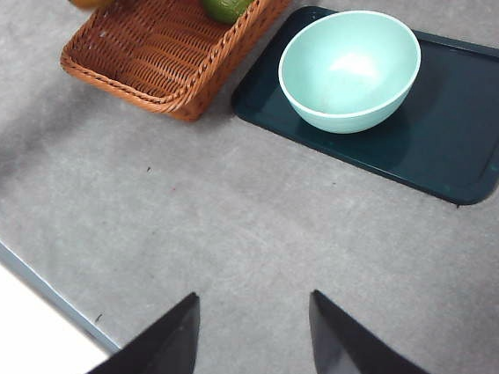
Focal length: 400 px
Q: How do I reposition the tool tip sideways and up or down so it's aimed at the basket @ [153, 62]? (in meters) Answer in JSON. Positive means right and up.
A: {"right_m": -0.12, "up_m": 0.06}
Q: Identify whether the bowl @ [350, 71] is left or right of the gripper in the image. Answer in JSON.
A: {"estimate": "right"}
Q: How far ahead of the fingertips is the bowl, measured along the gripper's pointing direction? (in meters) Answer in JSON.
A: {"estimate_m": 0.32}
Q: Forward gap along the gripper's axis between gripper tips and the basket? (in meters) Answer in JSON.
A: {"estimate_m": 0.41}
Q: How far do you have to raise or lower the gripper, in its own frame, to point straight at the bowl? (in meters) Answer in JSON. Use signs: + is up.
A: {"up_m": 0.06}
